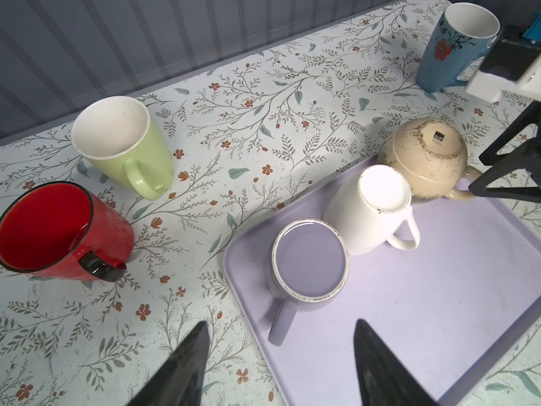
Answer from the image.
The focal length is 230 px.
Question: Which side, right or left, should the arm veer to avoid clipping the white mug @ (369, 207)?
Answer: left

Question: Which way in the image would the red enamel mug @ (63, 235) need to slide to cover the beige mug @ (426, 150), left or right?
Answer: right

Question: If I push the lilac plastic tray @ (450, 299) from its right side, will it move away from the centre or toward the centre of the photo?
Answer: toward the centre

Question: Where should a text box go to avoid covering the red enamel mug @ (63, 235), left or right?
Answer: right

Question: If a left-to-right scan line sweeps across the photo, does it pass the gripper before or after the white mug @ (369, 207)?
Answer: before

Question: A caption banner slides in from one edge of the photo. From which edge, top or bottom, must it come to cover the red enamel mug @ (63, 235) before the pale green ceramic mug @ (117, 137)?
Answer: bottom

